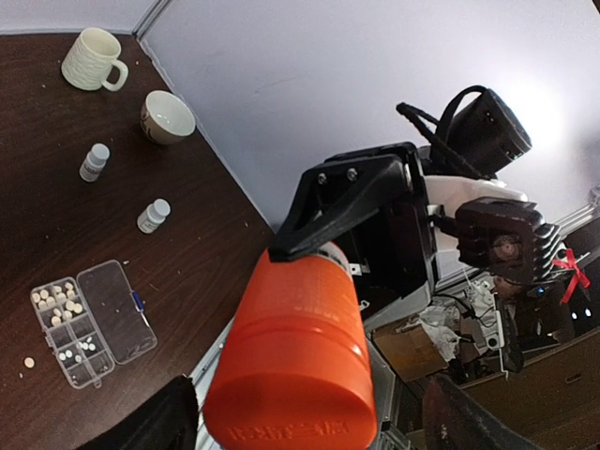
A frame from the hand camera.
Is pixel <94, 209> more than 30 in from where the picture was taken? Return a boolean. False
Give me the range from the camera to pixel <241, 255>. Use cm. Roughly 62.4 cm
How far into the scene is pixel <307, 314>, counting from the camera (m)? Roughly 0.094 m
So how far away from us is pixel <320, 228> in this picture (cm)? Roughly 13.9 cm
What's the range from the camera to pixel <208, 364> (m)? Roughly 0.442 m
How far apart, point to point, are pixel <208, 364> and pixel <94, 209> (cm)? Roughly 29.3 cm
